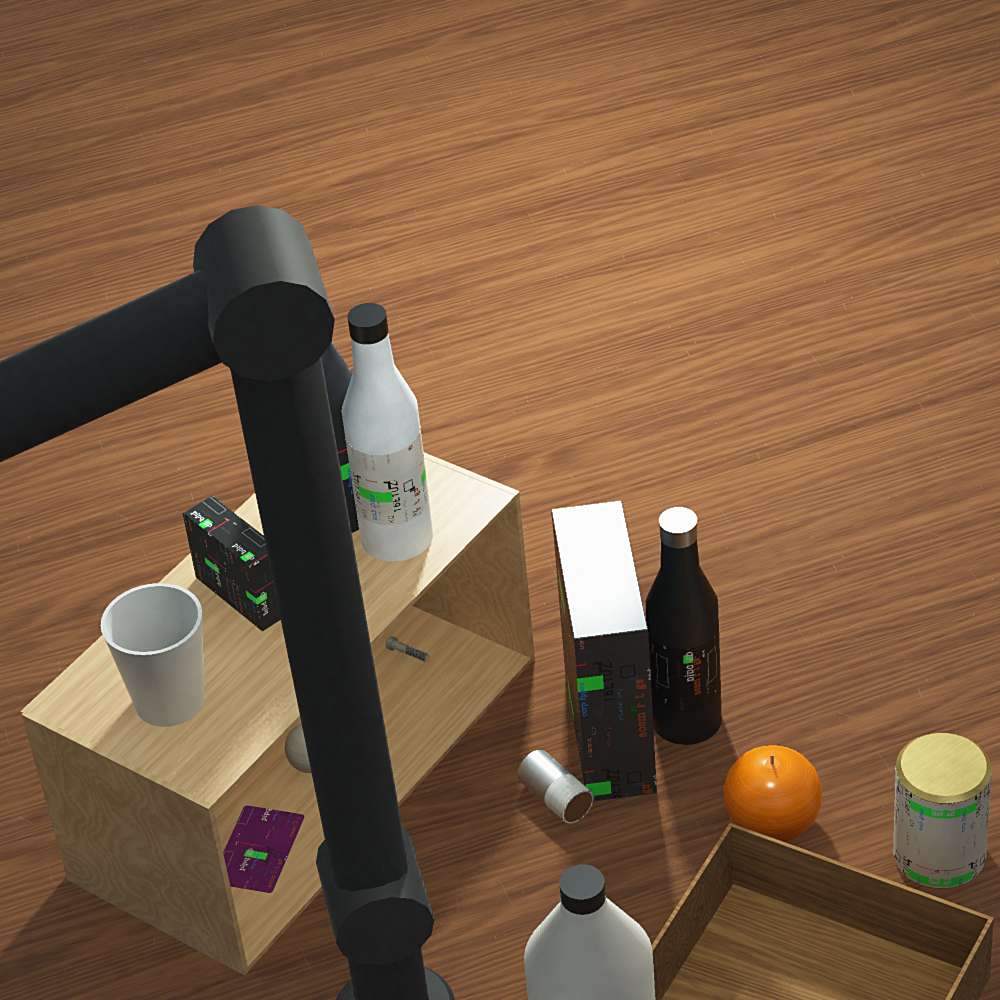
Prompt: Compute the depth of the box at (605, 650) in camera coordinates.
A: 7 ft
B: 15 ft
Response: A

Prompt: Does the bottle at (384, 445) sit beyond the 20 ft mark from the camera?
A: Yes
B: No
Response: B

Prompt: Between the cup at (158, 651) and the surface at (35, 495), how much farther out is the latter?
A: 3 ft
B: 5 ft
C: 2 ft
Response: C

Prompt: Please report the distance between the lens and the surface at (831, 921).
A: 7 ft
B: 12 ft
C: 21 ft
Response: A

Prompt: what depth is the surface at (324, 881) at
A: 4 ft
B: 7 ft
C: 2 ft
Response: B

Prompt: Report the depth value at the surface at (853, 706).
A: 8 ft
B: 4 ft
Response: A

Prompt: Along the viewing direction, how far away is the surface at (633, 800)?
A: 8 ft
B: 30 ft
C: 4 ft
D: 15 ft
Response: A

